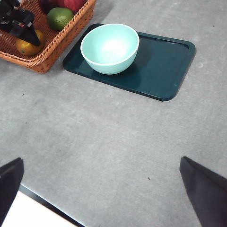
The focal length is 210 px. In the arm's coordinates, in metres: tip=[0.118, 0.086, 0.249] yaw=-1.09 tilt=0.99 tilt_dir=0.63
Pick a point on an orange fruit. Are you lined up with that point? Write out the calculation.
Orange fruit: at (27, 46)
Spot straight below the gripper: (136, 222)
Offset right in the picture ~ -0.209 m
Offset up in the picture ~ 0.358 m
Picture right, in the arm's axes = (cos(yaw), sin(yaw)) = (cos(-1.09), sin(-1.09)) = (0.462, -0.887)
Picture up, in the arm's axes = (-sin(yaw), cos(yaw)) = (0.887, 0.462)
Move = offset right * picture right + offset up * picture up = -0.209 * (0.462, -0.887) + 0.358 * (0.887, 0.462) = (0.221, 0.351) m
New position = tip + move = (0.118, 0.086) + (0.221, 0.351) = (0.339, 0.437) m
Distance to move = sqrt(0.221**2 + 0.351**2) = 0.415 m
Lined up (within 0.02 m)? 0.415 >= 0.02, so no
